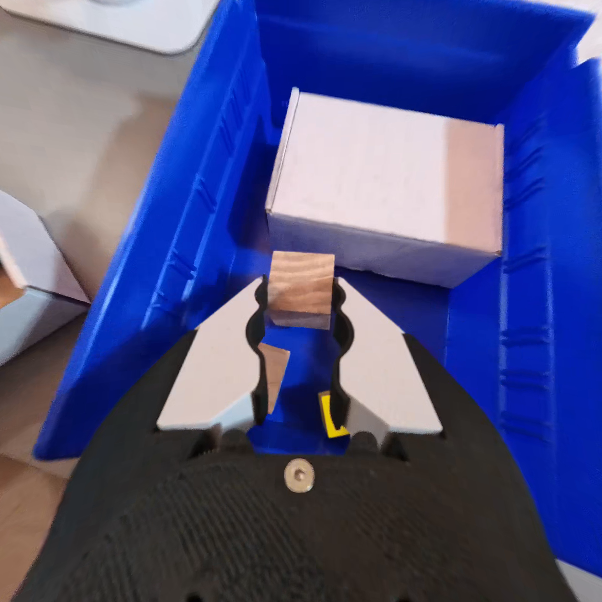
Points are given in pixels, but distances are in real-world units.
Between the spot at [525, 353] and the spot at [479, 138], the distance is 150 mm.
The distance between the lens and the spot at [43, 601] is 38 mm.
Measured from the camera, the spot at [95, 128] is 242 mm away.
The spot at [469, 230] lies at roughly 162 mm from the camera.
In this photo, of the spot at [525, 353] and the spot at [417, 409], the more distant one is the spot at [525, 353].
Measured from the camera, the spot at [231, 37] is 151 mm away.
